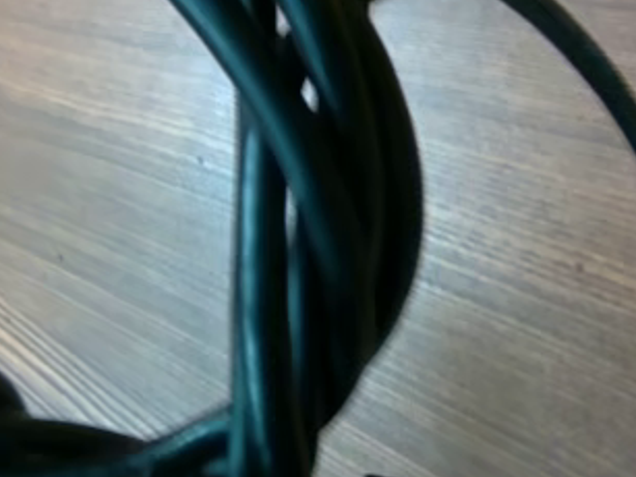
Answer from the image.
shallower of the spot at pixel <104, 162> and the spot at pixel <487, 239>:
The spot at pixel <487, 239>
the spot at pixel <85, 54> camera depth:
398 millimeters
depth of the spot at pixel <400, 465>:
257 millimeters
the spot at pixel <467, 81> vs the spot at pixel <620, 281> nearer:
The spot at pixel <620, 281>
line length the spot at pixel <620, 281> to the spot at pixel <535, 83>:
80 millimeters
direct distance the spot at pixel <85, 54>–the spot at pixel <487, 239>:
271 millimeters
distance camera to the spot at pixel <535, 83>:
262 millimeters
